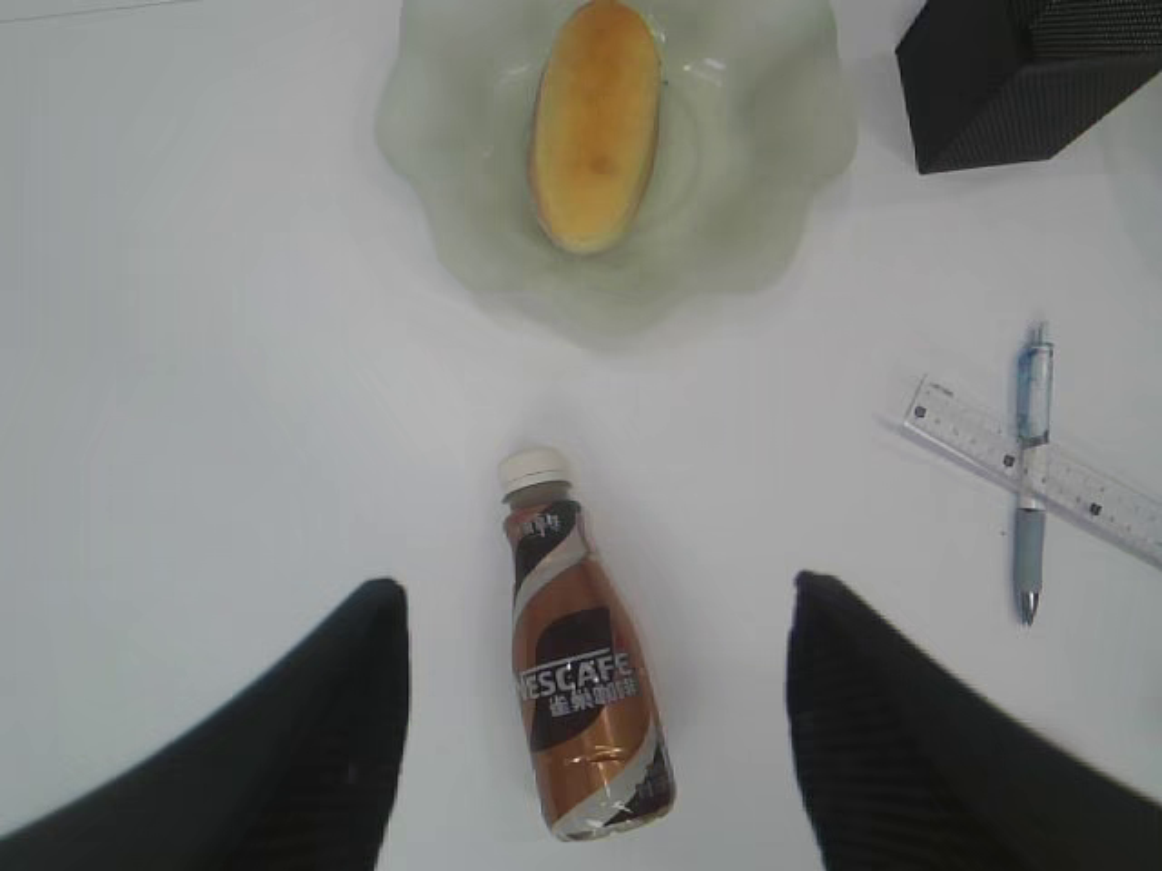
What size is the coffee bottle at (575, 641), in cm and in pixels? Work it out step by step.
Physical size ≈ 16.2 cm
Edges: (536, 451), (615, 831)
Size in the image = √((615 − 536)² + (831 − 451)²) = 388 px
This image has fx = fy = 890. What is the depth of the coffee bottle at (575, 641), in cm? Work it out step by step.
Distance = focal length × physical size ÷ size in the image = 890 × 16.2 ÷ 388 = 37.2 cm
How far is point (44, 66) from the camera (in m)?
0.466
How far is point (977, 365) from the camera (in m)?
0.454
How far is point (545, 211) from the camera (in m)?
0.409
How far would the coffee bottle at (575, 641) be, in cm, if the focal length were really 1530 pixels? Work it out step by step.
Distance = focal length × physical size ÷ size in the image = 1530 × 16.2 ÷ 388 = 63.9 cm
